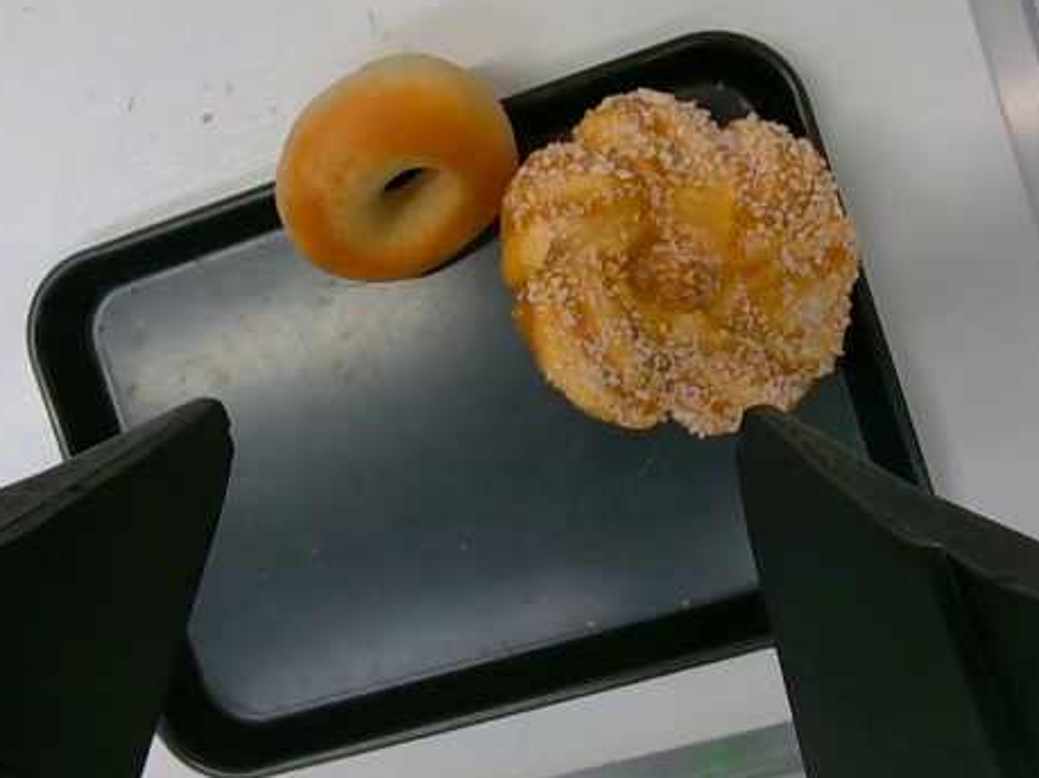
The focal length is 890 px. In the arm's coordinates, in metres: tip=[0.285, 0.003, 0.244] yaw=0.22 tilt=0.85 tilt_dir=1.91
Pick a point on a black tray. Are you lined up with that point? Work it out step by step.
Black tray: at (444, 550)
Going straight down, the gripper lands at: (561, 354)
Offset right in the image ≈ -0.060 m
Offset up in the image ≈ -0.092 m
Image right, in the arm's axes = (cos(yaw), sin(yaw)) = (cos(0.22), sin(0.22)) = (0.976, 0.218)
Image up, in the arm's axes = (-sin(yaw), cos(yaw)) = (-0.218, 0.976)
Move = offset right × image right + offset up × image up = -0.060 × (0.976, 0.218) + (-0.092) × (-0.218, 0.976) = (-0.039, -0.103) m
Target = tip + move = (0.285, 0.003) + (-0.039, -0.103) = (0.246, -0.100) m
Distance to move = √((-0.039)² + (-0.103)²) = 0.110 m
Lined up (within 0.02 m)? 0.110 ≥ 0.02, so no
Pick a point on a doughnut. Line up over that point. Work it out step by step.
Doughnut: at (399, 161)
Going straight down, the gripper lands at: (561, 354)
Offset right in the image ≈ -0.059 m
Offset up in the image ≈ 0.066 m
Image right, in the arm's axes = (cos(yaw), sin(yaw)) = (cos(0.22), sin(0.22)) = (0.976, 0.218)
Image up, in the arm's axes = (-sin(yaw), cos(yaw)) = (-0.218, 0.976)
Move = offset right × image right + offset up × image up = -0.059 × (0.976, 0.218) + 0.066 × (-0.218, 0.976) = (-0.072, 0.052) m
Target = tip + move = (0.285, 0.003) + (-0.072, 0.052) = (0.213, 0.055) m
Distance to move = √((-0.072)² + 0.052²) = 0.089 m
Lined up before moving (within 0.02 m)? 0.089 ≥ 0.02, so no
